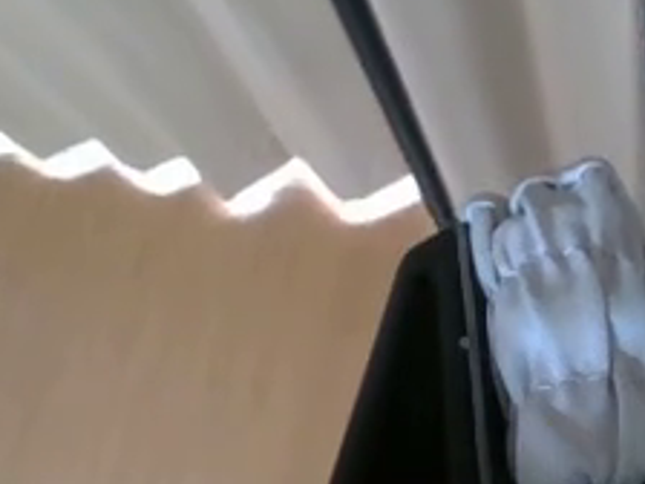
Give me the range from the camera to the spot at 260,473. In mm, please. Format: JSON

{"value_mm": 1289}

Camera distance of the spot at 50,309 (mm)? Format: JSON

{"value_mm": 1548}

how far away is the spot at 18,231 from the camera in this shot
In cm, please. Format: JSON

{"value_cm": 163.8}

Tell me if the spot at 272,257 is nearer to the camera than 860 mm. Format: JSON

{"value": false}

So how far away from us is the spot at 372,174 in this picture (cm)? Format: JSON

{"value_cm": 129.8}

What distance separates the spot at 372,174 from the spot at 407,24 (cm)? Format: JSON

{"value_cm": 38.3}

